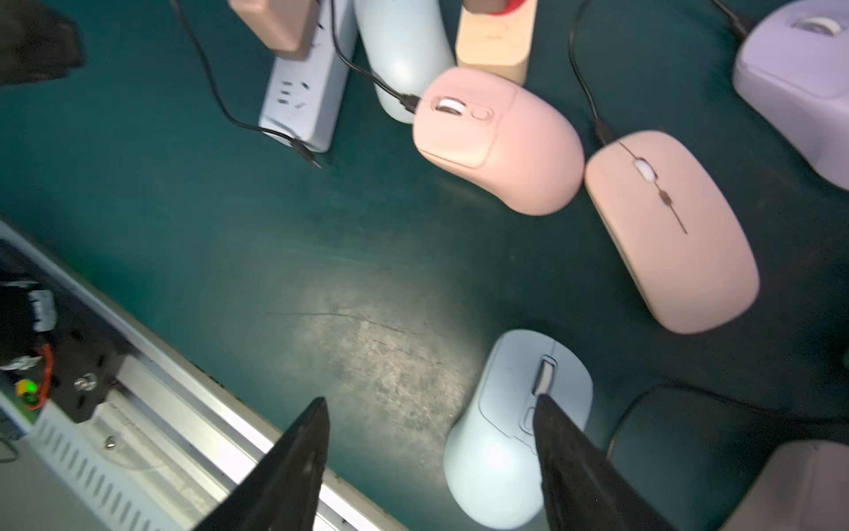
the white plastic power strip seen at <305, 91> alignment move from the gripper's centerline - 8.8 centimetres to the left / 9.0 centimetres up
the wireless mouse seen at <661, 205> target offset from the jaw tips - 13.4 centimetres to the right / 3.5 centimetres up / 10.1 centimetres forward
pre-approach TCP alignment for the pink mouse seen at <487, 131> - 3.6 centimetres to the right / 7.0 centimetres up
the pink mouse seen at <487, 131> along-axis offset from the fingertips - 12.3 centimetres
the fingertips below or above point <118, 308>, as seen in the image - below
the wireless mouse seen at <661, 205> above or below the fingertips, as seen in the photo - above
